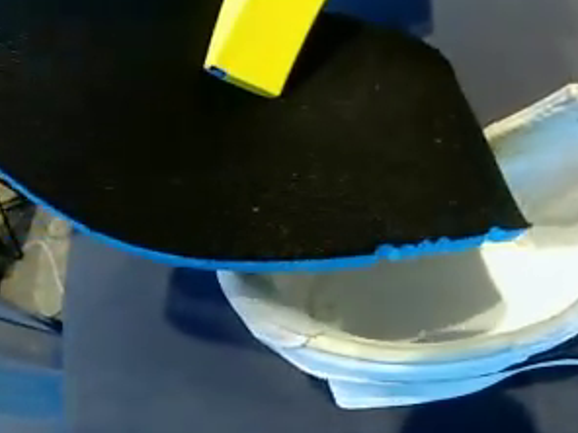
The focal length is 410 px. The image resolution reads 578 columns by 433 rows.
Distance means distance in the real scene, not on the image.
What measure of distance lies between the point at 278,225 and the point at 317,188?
1.2 centimetres

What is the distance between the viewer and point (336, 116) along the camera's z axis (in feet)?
0.321

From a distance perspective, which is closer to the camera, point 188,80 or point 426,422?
point 188,80

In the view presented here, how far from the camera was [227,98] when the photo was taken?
0.306 ft

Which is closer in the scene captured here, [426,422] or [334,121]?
[334,121]

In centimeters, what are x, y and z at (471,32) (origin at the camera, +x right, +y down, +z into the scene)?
(12.2, -14.6, 26.8)

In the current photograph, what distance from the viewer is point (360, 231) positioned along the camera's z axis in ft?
0.279

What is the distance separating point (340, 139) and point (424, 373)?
7.5 centimetres

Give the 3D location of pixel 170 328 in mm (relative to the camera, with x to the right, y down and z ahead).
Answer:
(-81, 67, 257)

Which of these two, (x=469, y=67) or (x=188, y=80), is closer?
(x=188, y=80)

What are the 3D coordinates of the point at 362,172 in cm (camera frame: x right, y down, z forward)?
(1.6, -1.0, 9.1)

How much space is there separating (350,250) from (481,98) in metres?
0.206

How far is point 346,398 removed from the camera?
7.20 inches

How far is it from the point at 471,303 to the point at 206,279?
164 mm

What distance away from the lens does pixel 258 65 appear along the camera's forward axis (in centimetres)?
9.4

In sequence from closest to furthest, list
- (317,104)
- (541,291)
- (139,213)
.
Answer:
(139,213) → (317,104) → (541,291)

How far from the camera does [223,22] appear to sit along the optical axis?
91 mm

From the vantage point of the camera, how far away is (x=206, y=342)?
24.1 centimetres

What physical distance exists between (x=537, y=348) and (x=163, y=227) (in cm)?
10.0

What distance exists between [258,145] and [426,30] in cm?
25.4

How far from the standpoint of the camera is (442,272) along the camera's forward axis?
0.571 ft

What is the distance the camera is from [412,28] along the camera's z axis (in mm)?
290

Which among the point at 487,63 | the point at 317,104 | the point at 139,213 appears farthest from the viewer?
the point at 487,63
